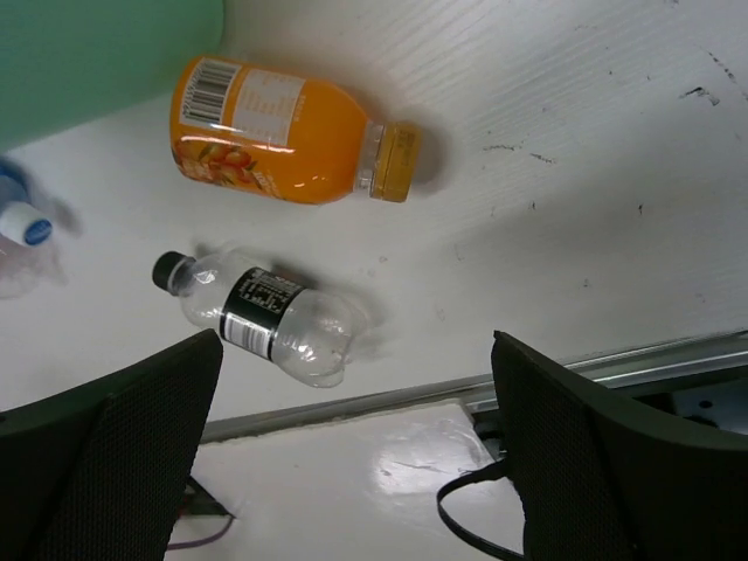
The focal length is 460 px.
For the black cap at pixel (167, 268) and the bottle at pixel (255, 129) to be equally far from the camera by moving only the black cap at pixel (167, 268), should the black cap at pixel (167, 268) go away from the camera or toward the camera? toward the camera
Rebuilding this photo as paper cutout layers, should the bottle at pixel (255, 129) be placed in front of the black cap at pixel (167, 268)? yes
